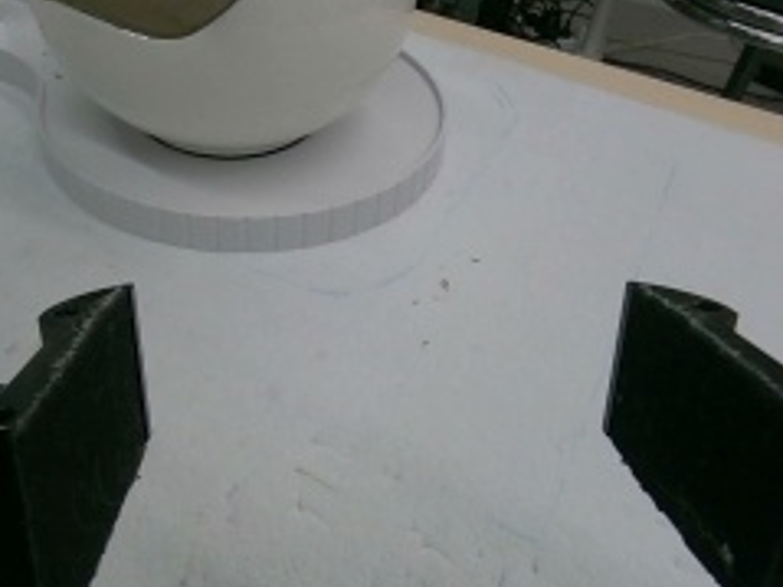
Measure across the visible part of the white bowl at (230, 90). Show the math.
True size ~ 11.0 cm
Opposite edges: (67, 75), (391, 61)
Size in pixels = sqrt((391 - 67)**2 + (75 - 61)**2) = 324 px
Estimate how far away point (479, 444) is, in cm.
20.2
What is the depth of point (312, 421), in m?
0.20
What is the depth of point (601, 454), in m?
0.20
